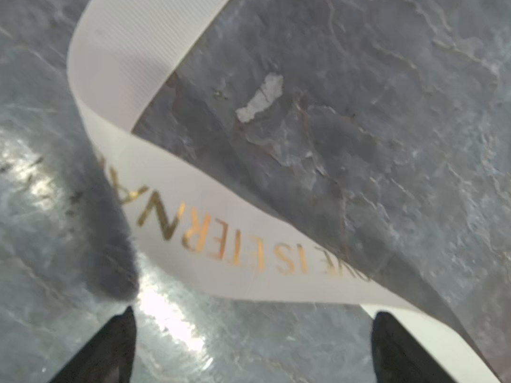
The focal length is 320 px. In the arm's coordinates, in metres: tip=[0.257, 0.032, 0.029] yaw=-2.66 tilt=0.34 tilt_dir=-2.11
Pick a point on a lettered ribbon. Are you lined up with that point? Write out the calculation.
Lettered ribbon: at (160, 20)
Where the gripper would land: (227, 292)
Error right in the picture ~ -0.016 m
Error up in the picture ~ 0.083 m
Picture right, in the arm's axes = (cos(yaw), sin(yaw)) = (cos(-2.66), sin(-2.66)) = (-0.886, -0.463)
Picture up, in the arm's axes = (-sin(yaw), cos(yaw)) = (0.463, -0.886)
Move = error right * picture right + error up * picture up = -0.016 * (-0.886, -0.463) + 0.083 * (0.463, -0.886) = (0.053, -0.066) m
New position = tip + move = (0.257, 0.032) + (0.053, -0.066) = (0.310, -0.034) m
Distance to move = sqrt(0.053**2 + (-0.066)**2) = 0.085 m
Lined up (within 0.02 m)? 0.085 >= 0.02, so no
